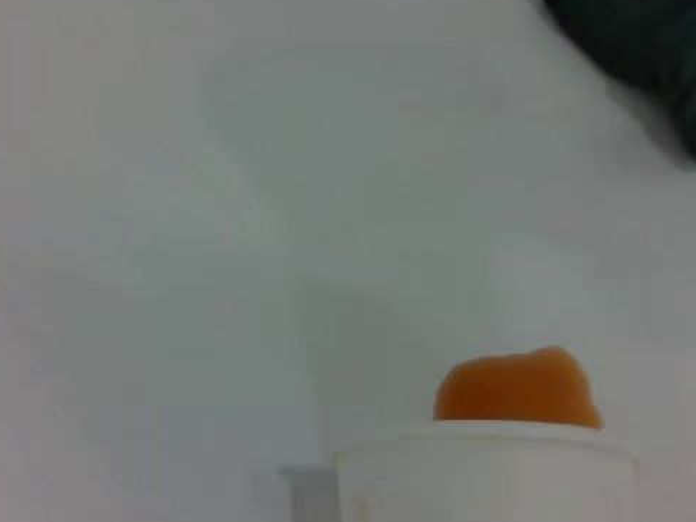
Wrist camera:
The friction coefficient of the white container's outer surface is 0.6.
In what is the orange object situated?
In the white container.
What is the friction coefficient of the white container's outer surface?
The friction coefficient of the white container's outer surface is 0.6.
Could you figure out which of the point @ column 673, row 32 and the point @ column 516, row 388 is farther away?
The point @ column 673, row 32
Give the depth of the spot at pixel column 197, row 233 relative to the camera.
28 cm
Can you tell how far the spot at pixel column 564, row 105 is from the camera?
32 cm
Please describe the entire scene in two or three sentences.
A white, rimmed container stands at the bottom of the view, with a rounded orange object protruding above its rim. The background is a plain, pale grey surface with soft shadows. A dark, blurry object is partly visible in the upper right corner.
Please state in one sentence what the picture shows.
The picture shows a rounded orange object sticking up from a white container against a pale grey surface, with a dark object in the upper right corner.
